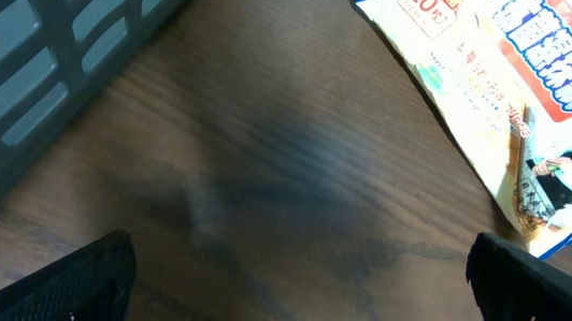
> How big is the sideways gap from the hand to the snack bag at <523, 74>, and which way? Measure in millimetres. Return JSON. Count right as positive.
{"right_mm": 148}
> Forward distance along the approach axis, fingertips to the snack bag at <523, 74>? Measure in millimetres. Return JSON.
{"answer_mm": 151}
